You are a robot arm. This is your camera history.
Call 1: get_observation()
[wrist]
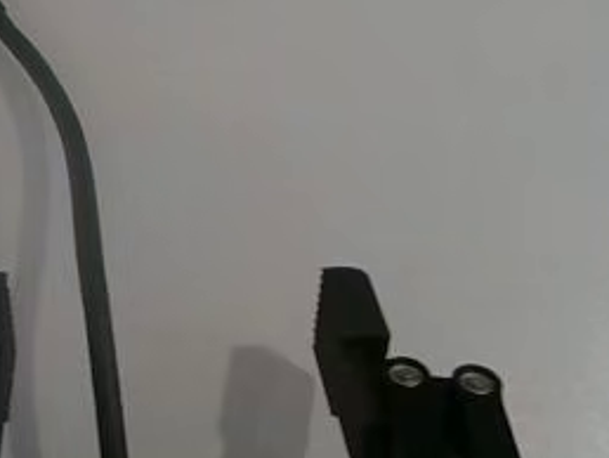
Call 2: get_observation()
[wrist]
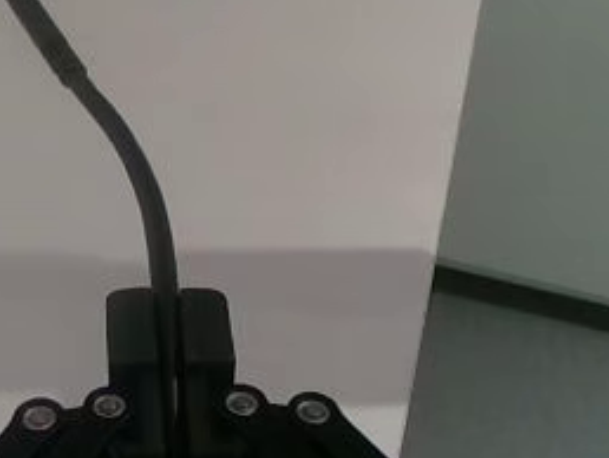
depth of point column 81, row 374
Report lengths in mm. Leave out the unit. 299
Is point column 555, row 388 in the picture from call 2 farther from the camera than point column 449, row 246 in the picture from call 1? yes
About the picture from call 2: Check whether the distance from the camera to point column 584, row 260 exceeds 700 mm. yes
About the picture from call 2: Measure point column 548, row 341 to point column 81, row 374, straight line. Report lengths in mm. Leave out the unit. 1061
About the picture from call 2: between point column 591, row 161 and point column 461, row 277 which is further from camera point column 461, row 277
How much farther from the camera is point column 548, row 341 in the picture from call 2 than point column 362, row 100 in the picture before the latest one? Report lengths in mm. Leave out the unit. 1073
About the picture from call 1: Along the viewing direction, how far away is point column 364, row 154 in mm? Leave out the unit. 204
